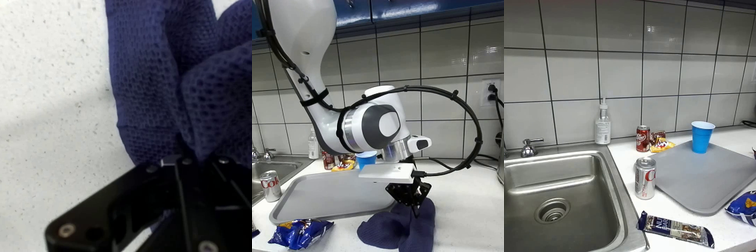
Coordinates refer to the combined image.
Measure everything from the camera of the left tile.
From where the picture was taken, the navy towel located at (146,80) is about 16 cm away.
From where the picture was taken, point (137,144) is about 17 cm away.
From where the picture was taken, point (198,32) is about 16 cm away.
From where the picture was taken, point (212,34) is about 16 cm away.
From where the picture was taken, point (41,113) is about 24 cm away.
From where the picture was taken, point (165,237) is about 8 cm away.
